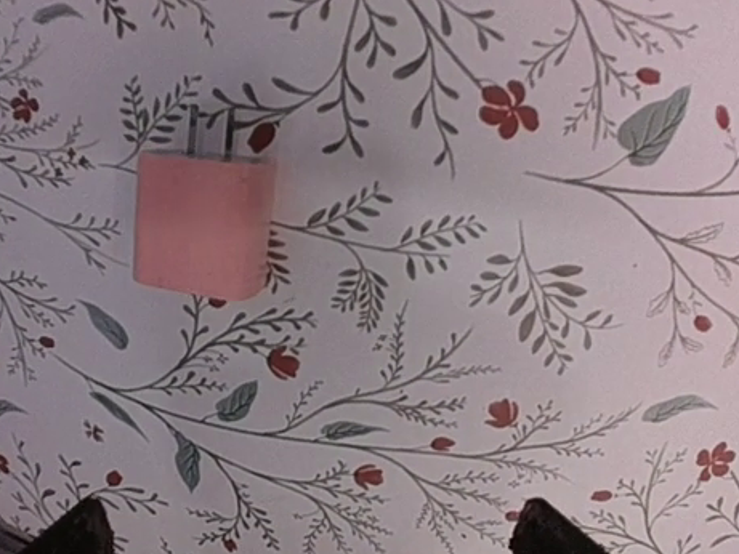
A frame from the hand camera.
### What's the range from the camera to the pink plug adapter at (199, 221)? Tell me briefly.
It's 15.5 cm away.

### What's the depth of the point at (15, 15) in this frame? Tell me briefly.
16.8 cm from the camera.

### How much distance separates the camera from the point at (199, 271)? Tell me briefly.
It's 15.9 cm away.

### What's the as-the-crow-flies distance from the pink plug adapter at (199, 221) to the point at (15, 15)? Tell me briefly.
Approximately 12.7 cm.

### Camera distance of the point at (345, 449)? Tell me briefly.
Approximately 20.1 cm.

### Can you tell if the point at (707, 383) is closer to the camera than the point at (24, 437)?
Yes

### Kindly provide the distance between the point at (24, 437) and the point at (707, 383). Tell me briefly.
About 30.2 cm, straight-line.

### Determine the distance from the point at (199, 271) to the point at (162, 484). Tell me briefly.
About 11.8 cm apart.

